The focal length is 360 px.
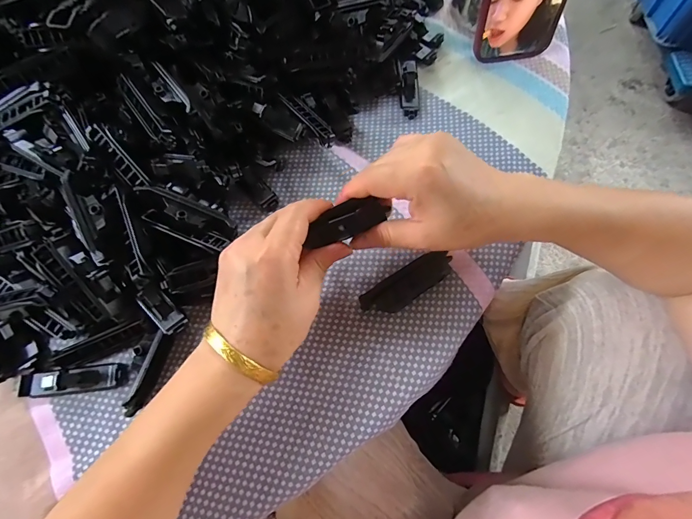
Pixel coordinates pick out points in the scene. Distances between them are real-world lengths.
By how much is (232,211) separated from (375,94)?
181mm

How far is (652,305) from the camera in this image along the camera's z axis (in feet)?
0.931

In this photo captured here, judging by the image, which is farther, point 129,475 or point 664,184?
point 664,184

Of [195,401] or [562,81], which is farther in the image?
[562,81]

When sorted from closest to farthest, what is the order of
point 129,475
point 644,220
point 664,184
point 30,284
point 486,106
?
point 129,475 → point 644,220 → point 30,284 → point 486,106 → point 664,184

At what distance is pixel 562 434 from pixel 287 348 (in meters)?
0.311

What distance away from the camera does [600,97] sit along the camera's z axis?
1.358 m

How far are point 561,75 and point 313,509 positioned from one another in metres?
0.462

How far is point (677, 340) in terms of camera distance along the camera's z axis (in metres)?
0.273

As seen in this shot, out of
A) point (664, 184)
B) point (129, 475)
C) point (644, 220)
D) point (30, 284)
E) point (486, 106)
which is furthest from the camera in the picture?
point (664, 184)

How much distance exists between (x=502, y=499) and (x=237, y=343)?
0.794ft

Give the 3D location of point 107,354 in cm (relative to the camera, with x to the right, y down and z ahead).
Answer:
(-18.5, 7.4, 27.6)

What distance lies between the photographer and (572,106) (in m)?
1.368

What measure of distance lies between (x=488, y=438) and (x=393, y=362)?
55.2cm

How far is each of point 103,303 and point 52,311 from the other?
0.044 m

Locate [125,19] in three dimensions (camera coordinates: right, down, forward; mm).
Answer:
(-182, -198, 293)

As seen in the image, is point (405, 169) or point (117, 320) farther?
point (117, 320)

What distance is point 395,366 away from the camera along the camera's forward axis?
0.264 meters

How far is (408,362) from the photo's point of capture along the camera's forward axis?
264 millimetres

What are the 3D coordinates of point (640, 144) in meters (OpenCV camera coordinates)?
(1.056, -0.410, 1.273)

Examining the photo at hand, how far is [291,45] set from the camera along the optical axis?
33.6cm

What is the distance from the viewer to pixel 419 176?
0.694 ft

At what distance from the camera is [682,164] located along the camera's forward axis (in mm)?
1226
